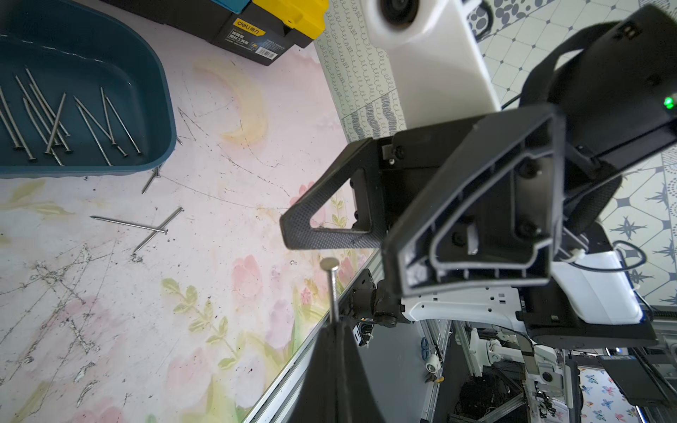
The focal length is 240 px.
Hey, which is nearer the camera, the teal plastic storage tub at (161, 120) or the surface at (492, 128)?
The surface at (492, 128).
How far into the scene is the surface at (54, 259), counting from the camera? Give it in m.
About 0.241 m.
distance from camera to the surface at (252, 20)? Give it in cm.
About 38.0 cm.
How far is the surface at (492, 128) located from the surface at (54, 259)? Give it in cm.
About 38.2 cm.
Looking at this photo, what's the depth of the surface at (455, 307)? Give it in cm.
About 41.8 cm.
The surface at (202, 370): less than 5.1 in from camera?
No.
